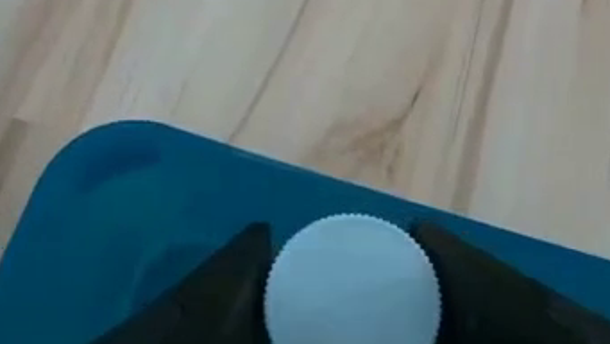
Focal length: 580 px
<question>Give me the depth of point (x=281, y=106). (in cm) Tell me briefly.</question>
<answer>The camera is separated from point (x=281, y=106) by 19.5 cm.</answer>
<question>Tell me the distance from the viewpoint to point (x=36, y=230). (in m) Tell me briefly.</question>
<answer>Point (x=36, y=230) sits 0.116 m from the camera.</answer>
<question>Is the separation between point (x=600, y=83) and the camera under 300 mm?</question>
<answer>Yep.</answer>
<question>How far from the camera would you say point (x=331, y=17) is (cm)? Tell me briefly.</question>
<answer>Point (x=331, y=17) has a depth from the camera of 20.6 cm.</answer>
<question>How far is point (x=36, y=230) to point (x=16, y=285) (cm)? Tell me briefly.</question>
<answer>The straight-line distance between point (x=36, y=230) and point (x=16, y=285) is 1.1 cm.</answer>
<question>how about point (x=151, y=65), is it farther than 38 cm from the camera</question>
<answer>Nope.</answer>
